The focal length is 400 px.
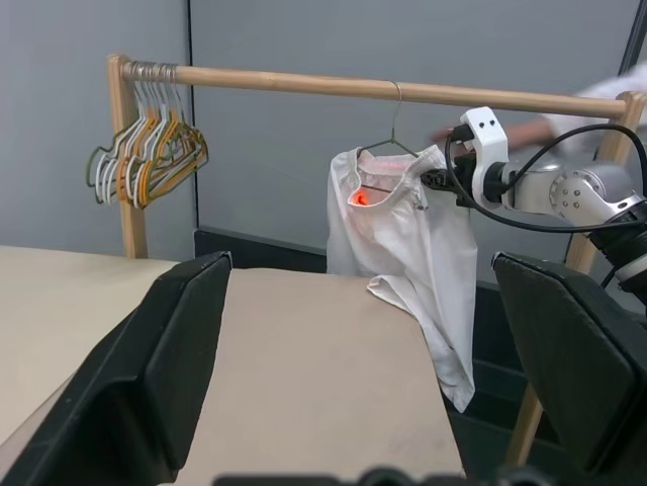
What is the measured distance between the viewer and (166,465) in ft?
0.230

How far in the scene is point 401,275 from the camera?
629mm

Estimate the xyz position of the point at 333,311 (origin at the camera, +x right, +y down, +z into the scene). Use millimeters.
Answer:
(16, 99, 575)

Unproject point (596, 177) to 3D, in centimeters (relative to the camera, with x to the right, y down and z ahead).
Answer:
(25.4, -6.0, 36.2)

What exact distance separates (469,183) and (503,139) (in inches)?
2.48

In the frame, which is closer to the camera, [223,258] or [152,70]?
[223,258]

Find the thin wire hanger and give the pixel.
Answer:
(391, 127)

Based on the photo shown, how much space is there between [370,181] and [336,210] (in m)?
0.083

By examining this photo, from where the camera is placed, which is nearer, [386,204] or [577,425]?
[577,425]

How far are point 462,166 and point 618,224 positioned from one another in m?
0.182

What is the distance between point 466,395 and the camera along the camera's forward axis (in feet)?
1.860

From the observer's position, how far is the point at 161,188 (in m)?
0.615

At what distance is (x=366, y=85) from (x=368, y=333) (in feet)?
1.125

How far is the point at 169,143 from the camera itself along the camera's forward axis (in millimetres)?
625

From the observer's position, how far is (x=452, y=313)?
0.566m

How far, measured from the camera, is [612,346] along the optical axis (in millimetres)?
63

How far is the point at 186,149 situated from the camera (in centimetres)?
73.1

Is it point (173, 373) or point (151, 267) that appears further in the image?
point (151, 267)

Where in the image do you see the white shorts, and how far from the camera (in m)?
(403, 243), 0.613 m

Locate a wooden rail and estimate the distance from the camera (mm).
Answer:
(302, 83), 598 mm
